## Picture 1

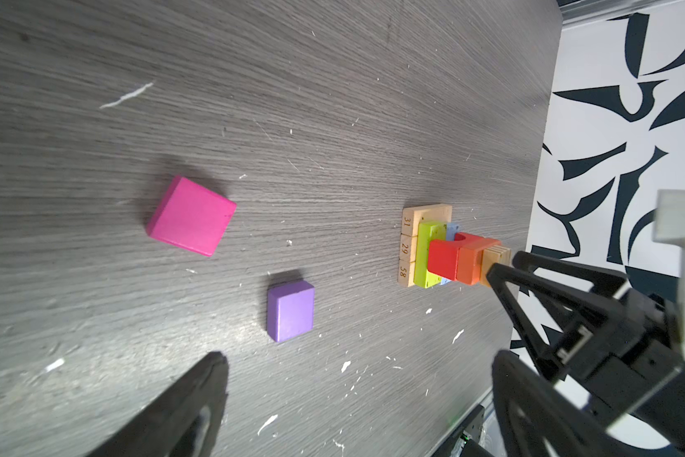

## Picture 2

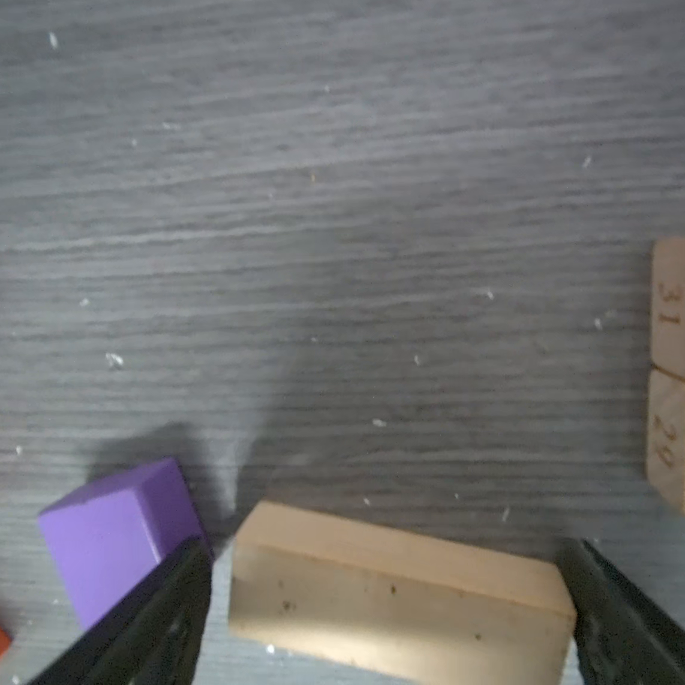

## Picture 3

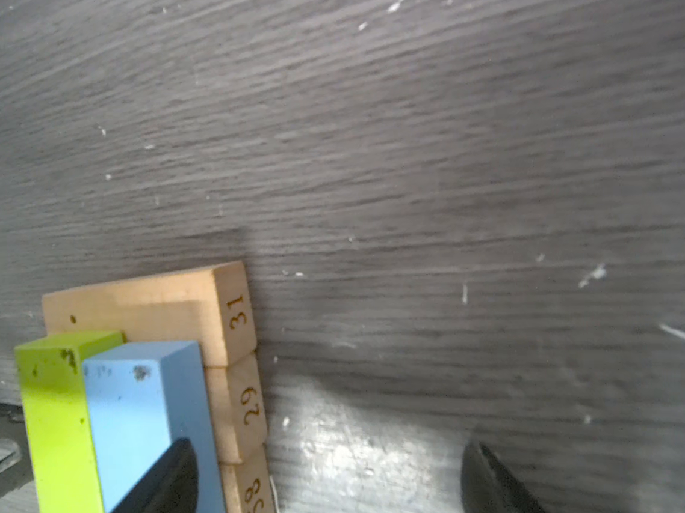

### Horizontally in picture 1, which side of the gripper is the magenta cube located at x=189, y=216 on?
Left.

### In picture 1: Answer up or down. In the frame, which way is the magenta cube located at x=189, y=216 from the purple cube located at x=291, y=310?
Up.

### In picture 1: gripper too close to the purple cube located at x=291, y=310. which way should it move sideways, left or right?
Right.

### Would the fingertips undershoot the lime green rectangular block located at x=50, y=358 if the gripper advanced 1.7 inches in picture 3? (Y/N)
N.

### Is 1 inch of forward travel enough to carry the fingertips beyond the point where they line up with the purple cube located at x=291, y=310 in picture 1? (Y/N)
N.

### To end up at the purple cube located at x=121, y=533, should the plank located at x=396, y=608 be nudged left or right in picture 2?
Left.

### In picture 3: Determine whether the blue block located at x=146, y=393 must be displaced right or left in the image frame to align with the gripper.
Right.

